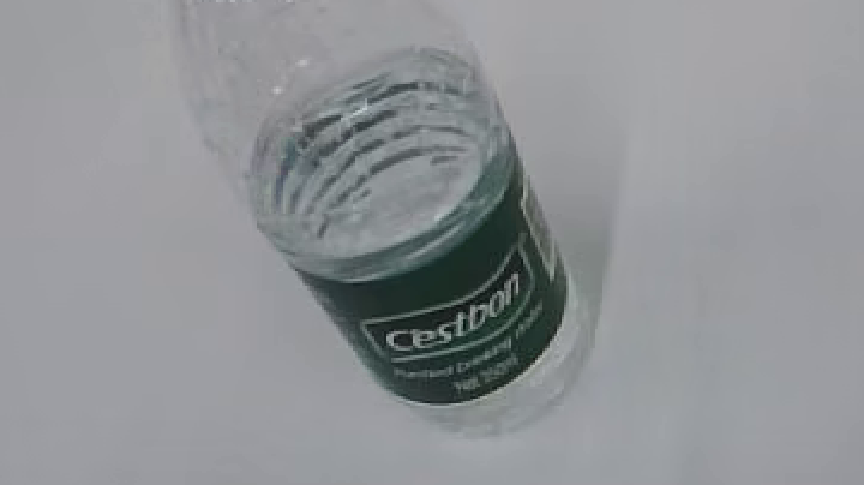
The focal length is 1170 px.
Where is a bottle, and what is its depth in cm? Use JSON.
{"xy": [344, 102], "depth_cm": 23.3}
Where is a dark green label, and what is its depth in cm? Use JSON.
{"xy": [450, 330], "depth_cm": 27.3}
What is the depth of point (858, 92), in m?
0.358
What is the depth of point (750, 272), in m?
0.331
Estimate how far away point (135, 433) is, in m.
0.349
